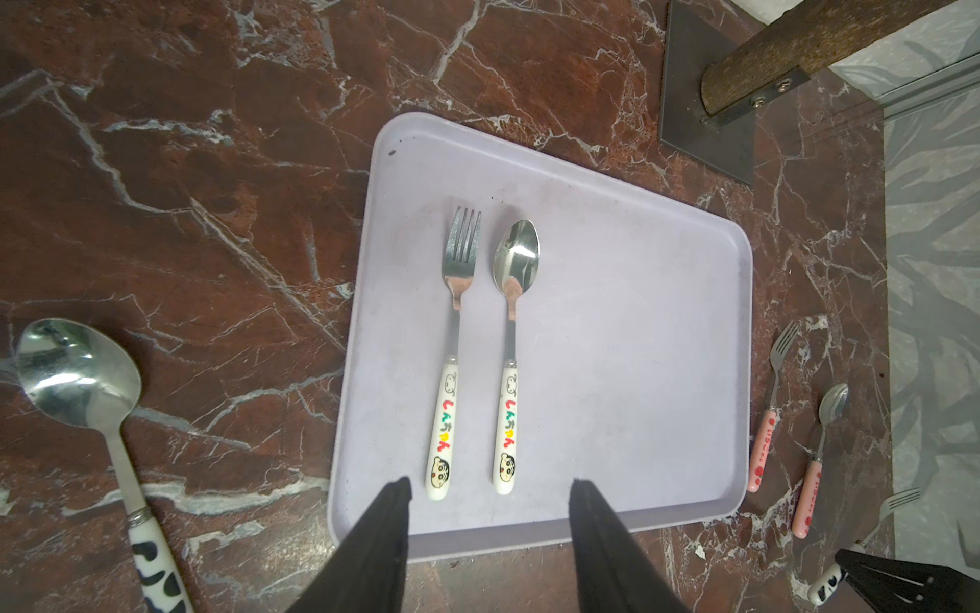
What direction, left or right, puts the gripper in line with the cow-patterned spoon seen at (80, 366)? left
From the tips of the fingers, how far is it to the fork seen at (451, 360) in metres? 0.140 m
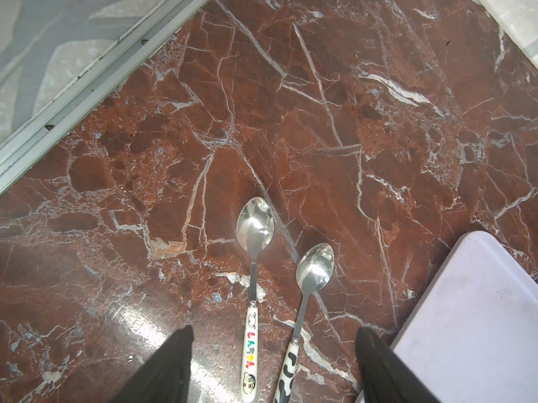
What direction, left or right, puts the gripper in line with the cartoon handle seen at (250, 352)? left
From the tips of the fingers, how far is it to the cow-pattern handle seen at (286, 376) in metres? 0.167 m
